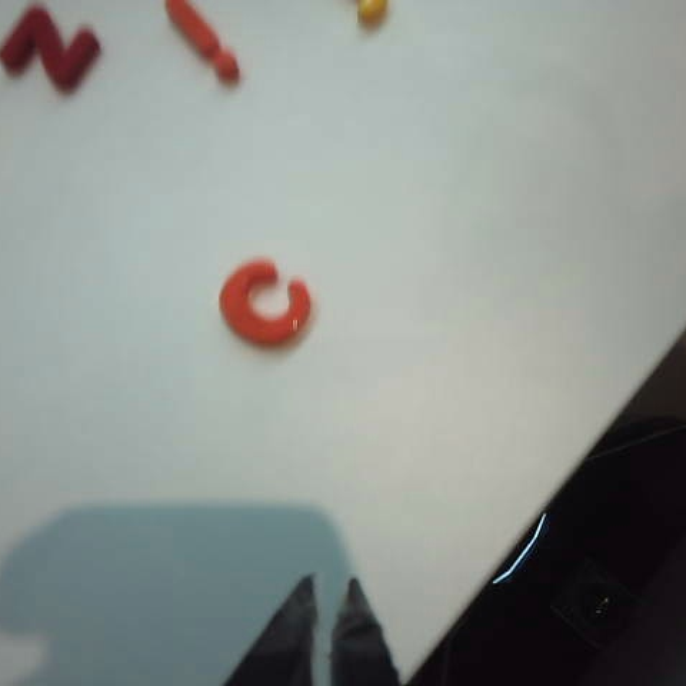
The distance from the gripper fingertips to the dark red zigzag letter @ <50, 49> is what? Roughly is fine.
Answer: 179 millimetres.
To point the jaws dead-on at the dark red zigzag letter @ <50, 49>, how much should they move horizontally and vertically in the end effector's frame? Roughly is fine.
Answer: Left 91 millimetres, then up 63 millimetres.
